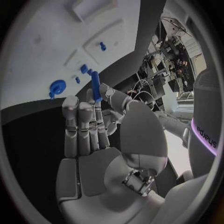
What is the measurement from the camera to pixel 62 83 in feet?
0.570

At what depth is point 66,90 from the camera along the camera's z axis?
0.249 m

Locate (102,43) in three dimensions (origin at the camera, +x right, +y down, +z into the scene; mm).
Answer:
(-21, -145, 129)

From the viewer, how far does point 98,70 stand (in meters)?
0.257

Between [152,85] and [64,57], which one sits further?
[152,85]

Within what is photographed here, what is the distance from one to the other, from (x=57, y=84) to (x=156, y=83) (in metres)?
1.575

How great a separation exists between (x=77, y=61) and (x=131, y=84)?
1.320 meters

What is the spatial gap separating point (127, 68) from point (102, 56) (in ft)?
0.883

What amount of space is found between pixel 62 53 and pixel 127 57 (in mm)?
281

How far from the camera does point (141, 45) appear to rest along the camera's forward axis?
0.206m

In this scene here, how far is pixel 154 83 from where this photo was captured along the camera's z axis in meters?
1.125

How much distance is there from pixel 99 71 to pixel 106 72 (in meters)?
0.054

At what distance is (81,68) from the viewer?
6.84 inches

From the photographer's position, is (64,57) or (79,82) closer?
(64,57)

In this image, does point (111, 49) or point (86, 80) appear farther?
point (86, 80)

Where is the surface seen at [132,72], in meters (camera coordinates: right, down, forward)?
(0.215, -0.301, 0.538)

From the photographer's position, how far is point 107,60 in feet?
0.723

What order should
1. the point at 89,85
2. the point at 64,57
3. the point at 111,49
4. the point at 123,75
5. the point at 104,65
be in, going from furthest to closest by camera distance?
the point at 123,75 → the point at 89,85 → the point at 104,65 → the point at 111,49 → the point at 64,57

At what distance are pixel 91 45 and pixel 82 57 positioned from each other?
3.9 cm

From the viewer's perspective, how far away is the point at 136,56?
28.5 centimetres

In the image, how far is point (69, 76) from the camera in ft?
0.610

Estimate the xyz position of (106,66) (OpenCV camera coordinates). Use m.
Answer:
(-0.017, -0.169, 0.265)

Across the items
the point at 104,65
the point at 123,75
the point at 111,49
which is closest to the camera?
the point at 111,49
